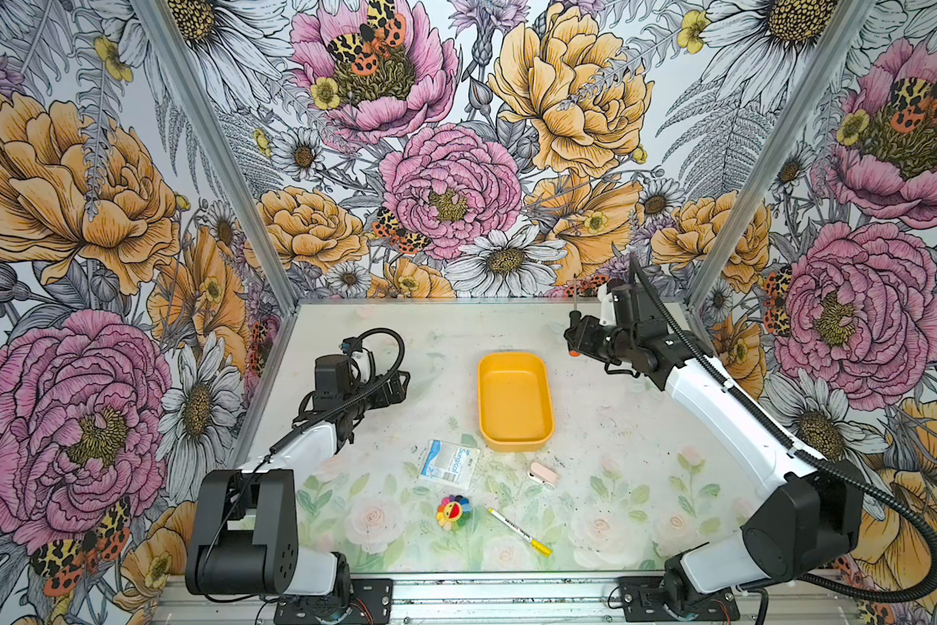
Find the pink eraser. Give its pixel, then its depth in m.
(545, 476), 0.878 m
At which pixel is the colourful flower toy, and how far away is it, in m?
(453, 512), 0.842 m
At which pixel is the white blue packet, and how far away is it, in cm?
(449, 464), 91.4 cm
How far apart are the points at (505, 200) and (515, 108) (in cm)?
21.1
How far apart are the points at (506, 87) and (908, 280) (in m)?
0.763
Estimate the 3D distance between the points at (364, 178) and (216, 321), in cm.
46.0
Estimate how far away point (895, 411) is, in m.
0.684
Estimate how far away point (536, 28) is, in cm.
77.7
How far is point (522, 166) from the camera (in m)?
0.973
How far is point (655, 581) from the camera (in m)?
0.770
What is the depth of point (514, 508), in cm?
86.3
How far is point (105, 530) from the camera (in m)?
0.648
